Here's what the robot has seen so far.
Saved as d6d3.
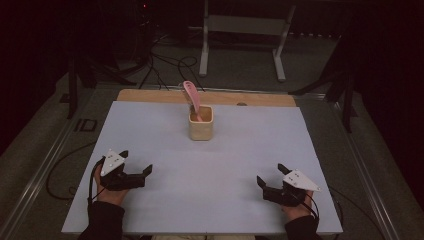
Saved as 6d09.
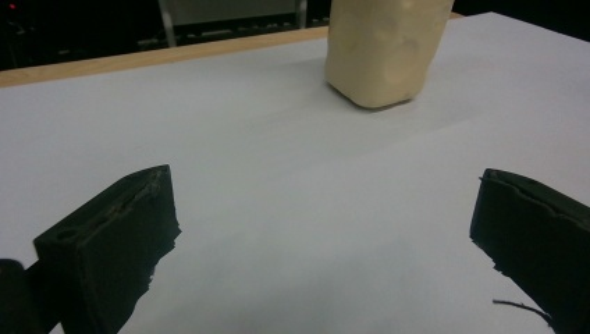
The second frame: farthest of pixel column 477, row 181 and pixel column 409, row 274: pixel column 477, row 181
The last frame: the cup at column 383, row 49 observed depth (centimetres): 24.8
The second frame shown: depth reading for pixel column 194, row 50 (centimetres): 42.9
